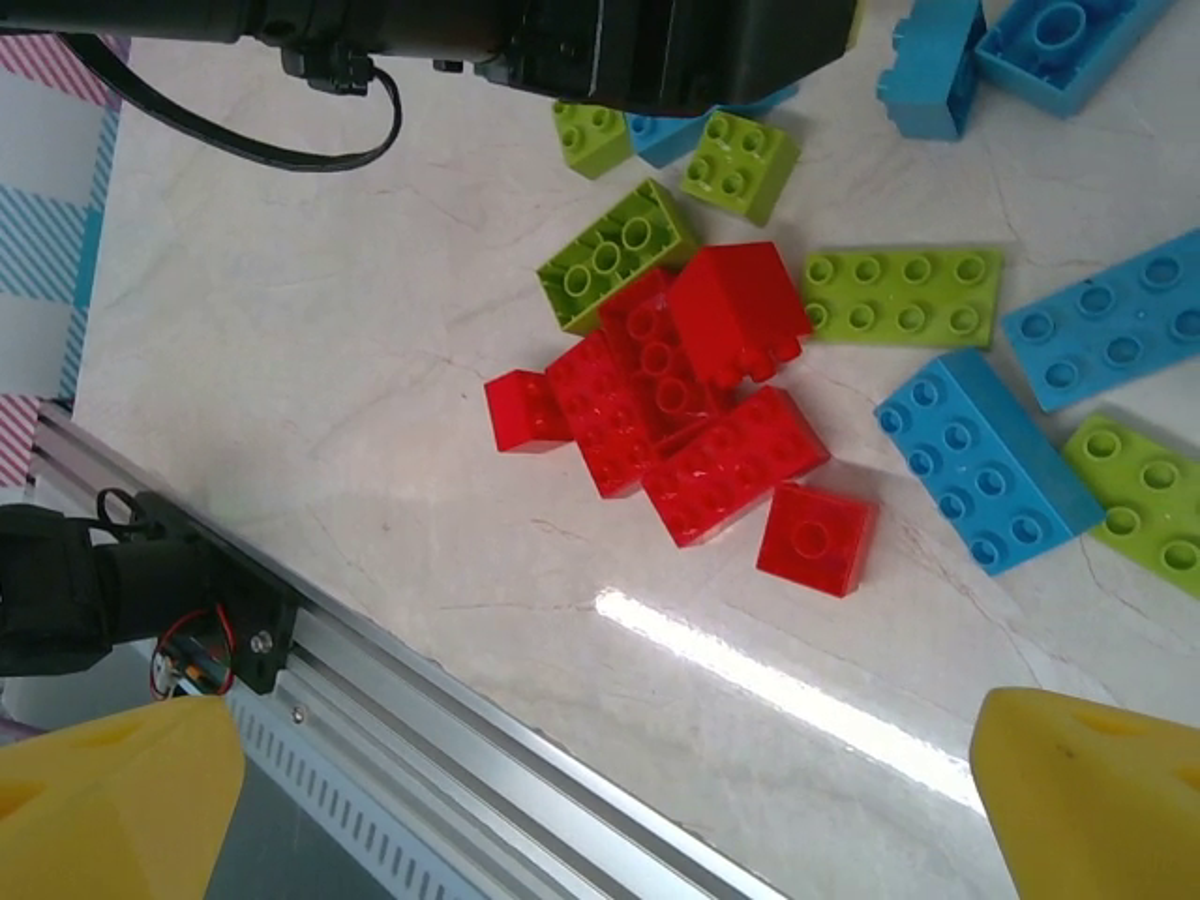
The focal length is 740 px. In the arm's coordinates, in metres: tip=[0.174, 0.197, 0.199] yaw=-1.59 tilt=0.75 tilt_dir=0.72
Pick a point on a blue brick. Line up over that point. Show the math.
Blue brick: at (1015, 501)
Going straight down, the gripper lands at: (897, 583)
Gap right in the picture ≈ 0.038 m
Gap up in the picture ≈ 0.028 m
Picture right, in the arm's axes = (cos(yaw), sin(yaw)) = (cos(-1.59), sin(-1.59)) = (-0.019, -1.000)
Picture up, in the arm's axes = (-sin(yaw), cos(yaw)) = (1.000, -0.019)
Move = gap right × picture right + gap up × picture up = 0.038 × (-0.019, -1.000) + 0.028 × (1.000, -0.019) = (0.027, -0.039) m
Target = tip + move = (0.174, 0.197) + (0.027, -0.039) = (0.201, 0.158) m
Distance to move = √(0.027² + (-0.039)²) = 0.047 m
Lined up before moving (within 0.02 m)? 0.047 ≥ 0.02, so no
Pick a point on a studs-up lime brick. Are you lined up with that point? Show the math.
Studs-up lime brick: at (739, 169)
Going straight down, the gripper lands at: (897, 583)
Gap right in the picture ≈ -0.045 m
Gap up in the picture ≈ 0.151 m
Picture right, in the arm's axes = (cos(yaw), sin(yaw)) = (cos(-1.59), sin(-1.59)) = (-0.019, -1.000)
Picture up, in the arm's axes = (-sin(yaw), cos(yaw)) = (1.000, -0.019)
Move = gap right × picture right + gap up × picture up = -0.045 × (-0.019, -1.000) + 0.151 × (1.000, -0.019) = (0.152, 0.042) m
Target = tip + move = (0.174, 0.197) + (0.152, 0.042) = (0.326, 0.239) m
Distance to move = √(0.152² + 0.042²) = 0.158 m
Lined up (within 0.02 m)? 0.158 ≥ 0.02, so no
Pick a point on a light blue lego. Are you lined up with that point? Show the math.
Light blue lego: at (1047, 51)
Going straight down, the gripper lands at: (897, 583)
Gap right in the picture ≈ 0.053 m
Gap up in the picture ≈ 0.158 m
Picture right, in the arm's axes = (cos(yaw), sin(yaw)) = (cos(-1.59), sin(-1.59)) = (-0.019, -1.000)
Picture up, in the arm's axes = (-sin(yaw), cos(yaw)) = (1.000, -0.019)
Move = gap right × picture right + gap up × picture up = 0.053 × (-0.019, -1.000) + 0.158 × (1.000, -0.019) = (0.157, -0.056) m
Target = tip + move = (0.174, 0.197) + (0.157, -0.056) = (0.331, 0.141) m
Distance to move = √(0.157² + (-0.056)²) = 0.167 m
Lined up (within 0.02 m)? 0.167 ≥ 0.02, so no
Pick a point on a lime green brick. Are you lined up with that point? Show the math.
Lime green brick: at (1148, 488)
Going straight down, the gripper lands at: (897, 583)
Gap right in the picture ≈ 0.070 m
Gap up in the picture ≈ 0.031 m
Picture right, in the arm's axes = (cos(yaw), sin(yaw)) = (cos(-1.59), sin(-1.59)) = (-0.019, -1.000)
Picture up, in the arm's axes = (-sin(yaw), cos(yaw)) = (1.000, -0.019)
Move = gap right × picture right + gap up × picture up = 0.070 × (-0.019, -1.000) + 0.031 × (1.000, -0.019) = (0.030, -0.071) m
Target = tip + move = (0.174, 0.197) + (0.030, -0.071) = (0.204, 0.126) m
Distance to move = √(0.030² + (-0.071)²) = 0.077 m
Lined up (within 0.02 m)? 0.077 ≥ 0.02, so no
